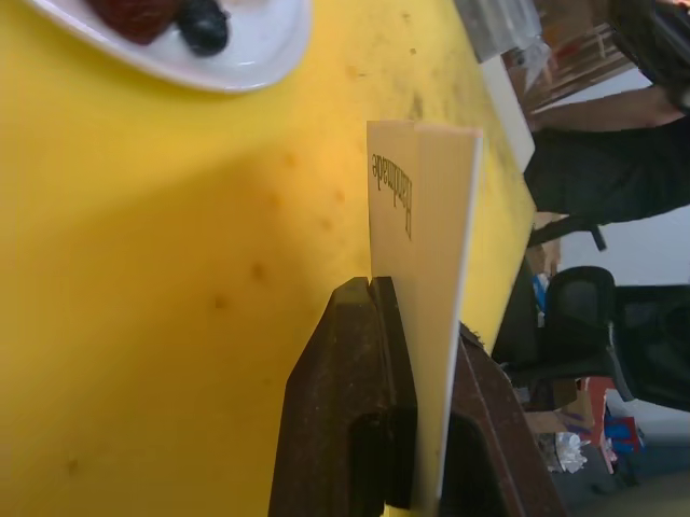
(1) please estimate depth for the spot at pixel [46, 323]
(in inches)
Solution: about 2.9in
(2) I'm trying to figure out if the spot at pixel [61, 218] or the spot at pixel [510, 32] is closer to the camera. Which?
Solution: the spot at pixel [61, 218]
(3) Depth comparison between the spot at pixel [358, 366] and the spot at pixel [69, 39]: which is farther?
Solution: the spot at pixel [69, 39]
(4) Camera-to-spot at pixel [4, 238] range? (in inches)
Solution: about 2.8in
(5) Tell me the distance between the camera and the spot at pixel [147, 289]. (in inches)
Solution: about 3.5in
